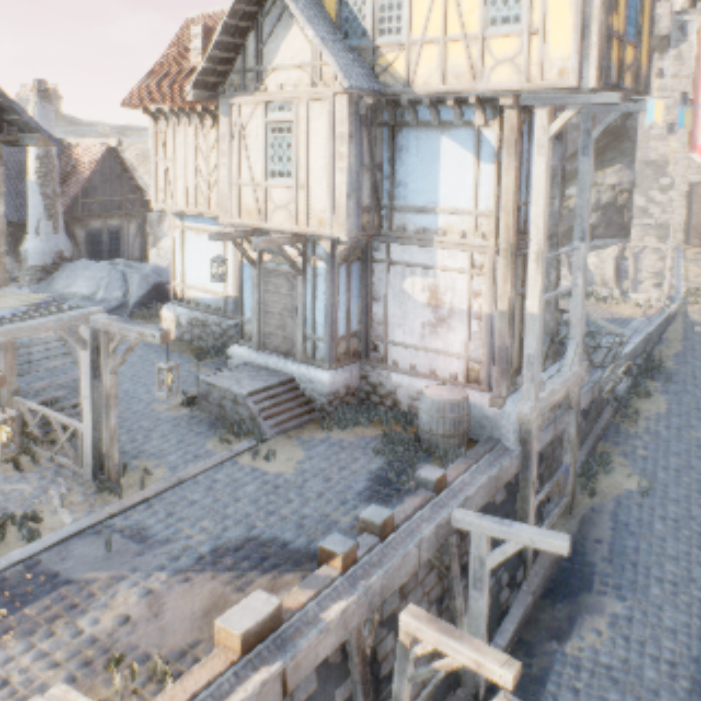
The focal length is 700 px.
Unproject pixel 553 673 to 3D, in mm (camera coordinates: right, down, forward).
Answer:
(3512, 5425, 13450)

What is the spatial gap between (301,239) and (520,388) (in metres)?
5.57

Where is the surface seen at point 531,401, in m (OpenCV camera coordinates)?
(3.48, 0.86, 13.98)

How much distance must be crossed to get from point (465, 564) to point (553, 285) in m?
6.46

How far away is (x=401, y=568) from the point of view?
426 inches

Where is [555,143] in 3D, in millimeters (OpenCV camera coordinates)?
(4556, -4662, 15074)

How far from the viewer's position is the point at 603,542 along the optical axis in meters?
16.3

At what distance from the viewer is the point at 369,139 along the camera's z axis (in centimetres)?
1423

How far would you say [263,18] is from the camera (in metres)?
14.8

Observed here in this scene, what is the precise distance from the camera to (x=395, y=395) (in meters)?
15.8

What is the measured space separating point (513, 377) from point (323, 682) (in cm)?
714

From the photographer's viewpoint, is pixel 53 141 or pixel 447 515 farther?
pixel 53 141

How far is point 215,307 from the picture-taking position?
20291 millimetres

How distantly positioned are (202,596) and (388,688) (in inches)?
123

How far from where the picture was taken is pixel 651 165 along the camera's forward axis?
42.8 metres

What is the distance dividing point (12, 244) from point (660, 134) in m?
37.1

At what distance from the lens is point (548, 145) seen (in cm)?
1259

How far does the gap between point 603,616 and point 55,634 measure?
10070 millimetres

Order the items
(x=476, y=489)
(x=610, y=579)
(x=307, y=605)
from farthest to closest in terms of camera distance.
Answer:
(x=610, y=579) → (x=476, y=489) → (x=307, y=605)

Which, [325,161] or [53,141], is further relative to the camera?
[325,161]

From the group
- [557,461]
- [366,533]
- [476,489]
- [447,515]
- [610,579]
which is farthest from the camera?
[557,461]

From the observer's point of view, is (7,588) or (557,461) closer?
(7,588)

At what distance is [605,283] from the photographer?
4589 centimetres
